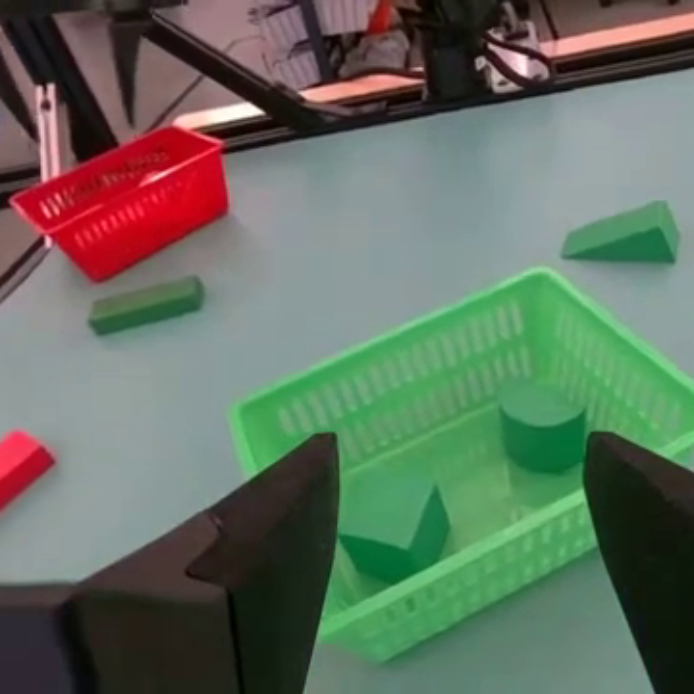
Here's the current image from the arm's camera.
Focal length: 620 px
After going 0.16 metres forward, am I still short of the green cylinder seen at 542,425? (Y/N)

N

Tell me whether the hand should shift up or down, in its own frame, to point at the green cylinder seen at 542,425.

Down

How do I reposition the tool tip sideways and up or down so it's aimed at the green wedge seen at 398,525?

Left: 0.012 metres / down: 0.078 metres

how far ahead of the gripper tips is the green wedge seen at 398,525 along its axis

0.086 metres

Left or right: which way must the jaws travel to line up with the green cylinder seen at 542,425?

Right

